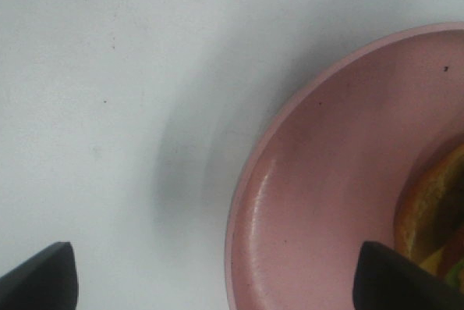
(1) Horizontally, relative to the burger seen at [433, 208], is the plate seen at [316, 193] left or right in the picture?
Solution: left
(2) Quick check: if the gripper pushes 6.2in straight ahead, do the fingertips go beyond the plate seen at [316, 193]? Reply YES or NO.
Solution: YES
